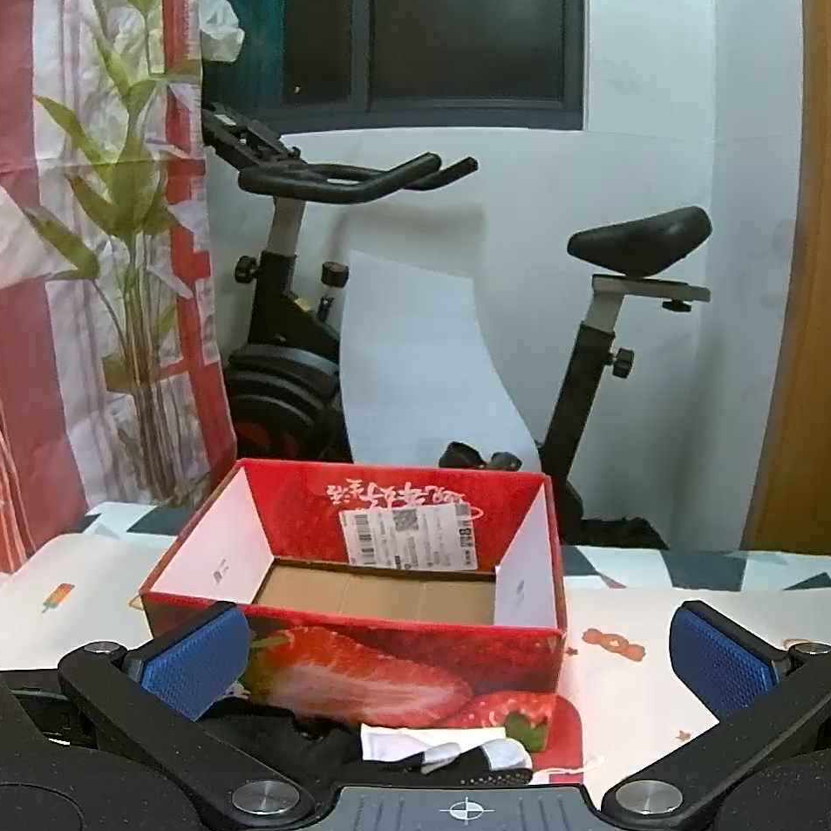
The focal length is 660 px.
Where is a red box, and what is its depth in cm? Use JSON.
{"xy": [413, 641], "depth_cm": 42.4}
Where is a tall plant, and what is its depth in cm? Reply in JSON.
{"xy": [119, 187], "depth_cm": 75.7}
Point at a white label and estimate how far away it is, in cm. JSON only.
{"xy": [409, 538], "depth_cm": 65.2}
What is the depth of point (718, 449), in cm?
112.9
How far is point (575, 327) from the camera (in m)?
1.362
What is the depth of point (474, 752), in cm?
38.0
